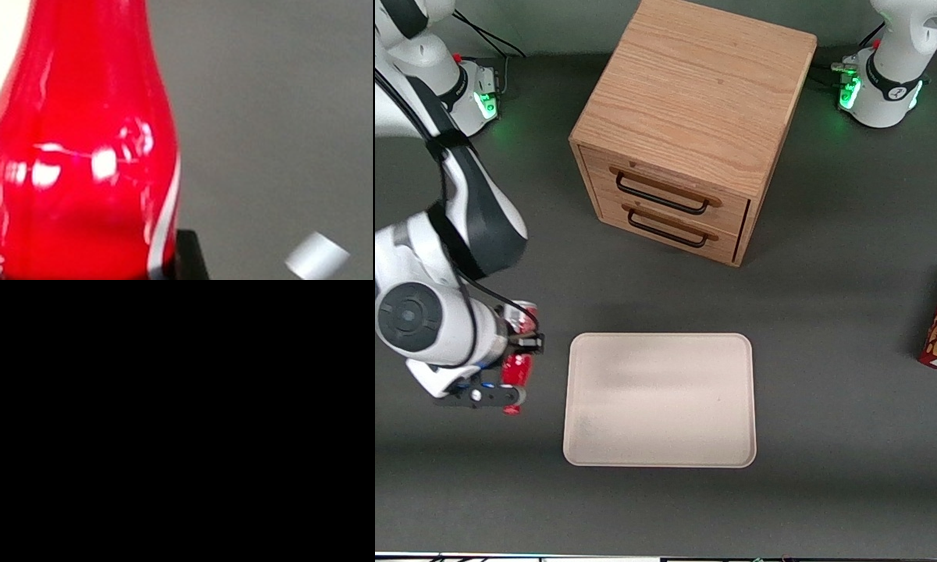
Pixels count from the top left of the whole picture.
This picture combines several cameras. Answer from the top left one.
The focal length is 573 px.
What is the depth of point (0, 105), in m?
0.14
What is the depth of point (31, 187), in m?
0.12
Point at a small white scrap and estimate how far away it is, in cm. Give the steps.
Pixel: (314, 256)
Edges: (298, 277), (333, 242)
Size in the image = √((333 - 298)² + (277 - 242)²) = 49 px
Actual size ≈ 3.1 cm
Distance from the camera = focal length × actual size / size in the image = 573 × 3.1 / 49 = 36.3 cm
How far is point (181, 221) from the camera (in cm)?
34.3
